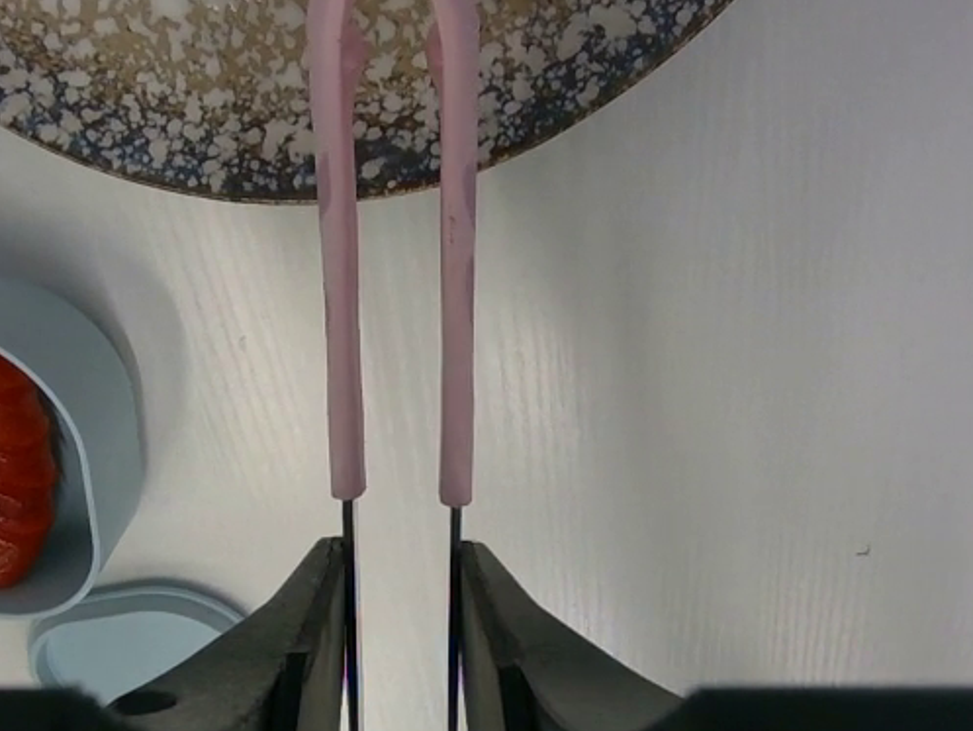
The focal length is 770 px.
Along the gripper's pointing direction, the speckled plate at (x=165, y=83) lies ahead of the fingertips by 4.2 in.
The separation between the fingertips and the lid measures 7.2 in.
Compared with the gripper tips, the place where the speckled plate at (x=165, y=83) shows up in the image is higher.
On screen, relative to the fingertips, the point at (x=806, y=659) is lower.
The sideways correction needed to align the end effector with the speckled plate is 2.3 in left.
